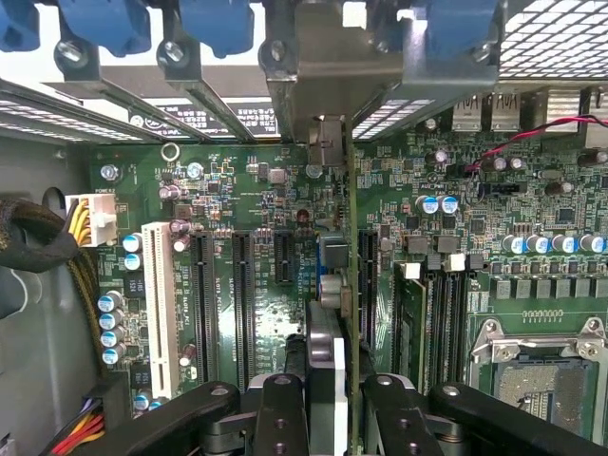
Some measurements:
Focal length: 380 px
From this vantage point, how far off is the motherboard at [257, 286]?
7.5 in
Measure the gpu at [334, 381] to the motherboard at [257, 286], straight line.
3.4 in
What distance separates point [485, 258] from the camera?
7.6 in
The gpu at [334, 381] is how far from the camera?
4.4 in
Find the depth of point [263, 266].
7.5 in
